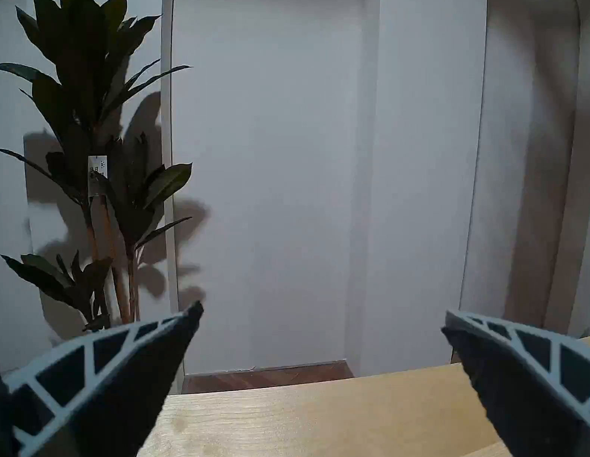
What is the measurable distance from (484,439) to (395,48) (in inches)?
53.83

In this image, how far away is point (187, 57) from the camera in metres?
1.422

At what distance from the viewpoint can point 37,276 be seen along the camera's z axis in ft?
3.549

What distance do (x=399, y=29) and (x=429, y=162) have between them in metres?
0.556

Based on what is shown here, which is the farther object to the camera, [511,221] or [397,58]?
[511,221]

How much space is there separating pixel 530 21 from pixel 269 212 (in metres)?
1.670

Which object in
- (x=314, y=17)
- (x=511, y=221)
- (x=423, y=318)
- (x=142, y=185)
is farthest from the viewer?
(x=511, y=221)

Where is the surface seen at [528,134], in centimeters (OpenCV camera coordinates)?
(124.7, -49.9, 175.8)

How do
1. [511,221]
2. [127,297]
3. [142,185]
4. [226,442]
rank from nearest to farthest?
[226,442]
[142,185]
[127,297]
[511,221]

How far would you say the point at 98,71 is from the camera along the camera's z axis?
1008mm

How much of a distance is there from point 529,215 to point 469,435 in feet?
6.050

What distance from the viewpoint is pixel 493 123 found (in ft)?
5.610

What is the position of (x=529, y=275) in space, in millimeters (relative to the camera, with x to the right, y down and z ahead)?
(1373, 289, 1963)

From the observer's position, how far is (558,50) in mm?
1677

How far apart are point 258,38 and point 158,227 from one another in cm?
85.9

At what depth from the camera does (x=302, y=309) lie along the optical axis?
1766 millimetres

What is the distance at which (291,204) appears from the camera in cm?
163.3

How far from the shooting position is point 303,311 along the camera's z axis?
1.769 metres

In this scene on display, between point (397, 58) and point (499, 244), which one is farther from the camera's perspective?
point (499, 244)

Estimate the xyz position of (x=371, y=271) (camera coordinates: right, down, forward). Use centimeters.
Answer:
(32.8, 19.1, 155.7)

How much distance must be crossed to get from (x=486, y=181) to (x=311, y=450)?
174.9cm

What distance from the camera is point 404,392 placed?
1.662 feet

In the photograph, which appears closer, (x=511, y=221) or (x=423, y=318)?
(x=423, y=318)
